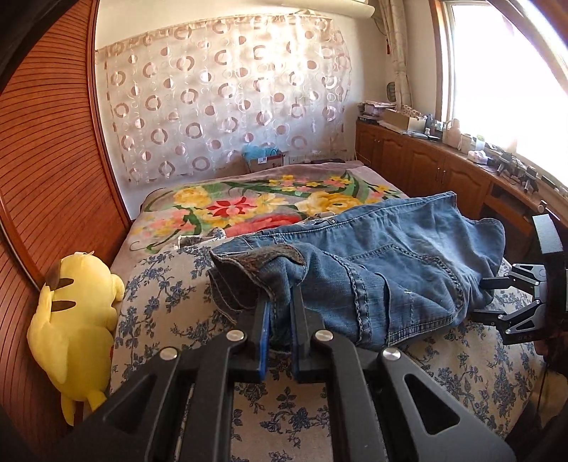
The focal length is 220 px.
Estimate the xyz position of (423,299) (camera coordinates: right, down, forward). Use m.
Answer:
(0.152, 0.068, 0.193)

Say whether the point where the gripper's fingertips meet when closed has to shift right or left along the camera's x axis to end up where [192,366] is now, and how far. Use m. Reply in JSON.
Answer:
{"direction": "left", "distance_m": 0.031}

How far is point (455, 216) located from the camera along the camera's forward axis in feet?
1.165

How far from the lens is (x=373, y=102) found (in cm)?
168.5

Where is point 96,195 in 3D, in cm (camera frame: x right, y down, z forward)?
(-82.9, -18.2, 70.0)

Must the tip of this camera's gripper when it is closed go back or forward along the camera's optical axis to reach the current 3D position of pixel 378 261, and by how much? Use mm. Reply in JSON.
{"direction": "forward", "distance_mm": 139}

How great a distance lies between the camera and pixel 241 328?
0.266 ft

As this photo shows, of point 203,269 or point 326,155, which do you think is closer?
point 203,269

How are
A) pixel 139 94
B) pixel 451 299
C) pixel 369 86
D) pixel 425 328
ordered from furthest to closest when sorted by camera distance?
1. pixel 369 86
2. pixel 139 94
3. pixel 451 299
4. pixel 425 328

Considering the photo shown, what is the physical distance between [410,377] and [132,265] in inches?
31.15

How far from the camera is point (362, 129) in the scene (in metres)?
1.916

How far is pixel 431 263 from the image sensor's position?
25.2 cm

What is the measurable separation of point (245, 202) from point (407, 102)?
1829 mm

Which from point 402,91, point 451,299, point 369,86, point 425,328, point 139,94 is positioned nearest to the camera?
point 425,328

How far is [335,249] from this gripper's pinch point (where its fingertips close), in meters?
0.167

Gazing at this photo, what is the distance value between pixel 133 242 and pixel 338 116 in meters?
1.996

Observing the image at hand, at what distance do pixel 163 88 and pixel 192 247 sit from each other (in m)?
1.780

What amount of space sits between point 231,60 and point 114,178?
1.344 meters

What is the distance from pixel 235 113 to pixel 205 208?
1.109 meters

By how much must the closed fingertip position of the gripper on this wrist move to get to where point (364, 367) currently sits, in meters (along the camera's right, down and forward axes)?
(0.029, 0.011, -0.068)

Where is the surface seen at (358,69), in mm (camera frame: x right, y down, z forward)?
(761, -1665, 1615)

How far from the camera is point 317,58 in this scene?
1.475 m

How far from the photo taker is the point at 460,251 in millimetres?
285

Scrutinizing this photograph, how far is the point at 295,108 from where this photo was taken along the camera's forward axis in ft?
5.727

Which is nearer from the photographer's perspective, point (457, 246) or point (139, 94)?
point (457, 246)

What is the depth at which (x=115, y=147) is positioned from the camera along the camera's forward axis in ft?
4.679

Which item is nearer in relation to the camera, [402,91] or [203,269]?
[203,269]
